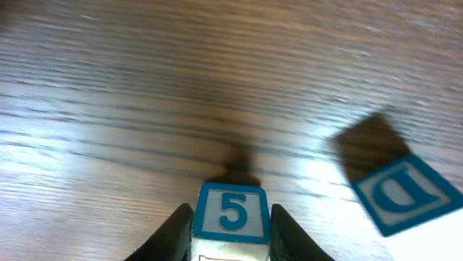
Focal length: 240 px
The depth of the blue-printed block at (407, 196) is 9cm.
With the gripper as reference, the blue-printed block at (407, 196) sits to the right.
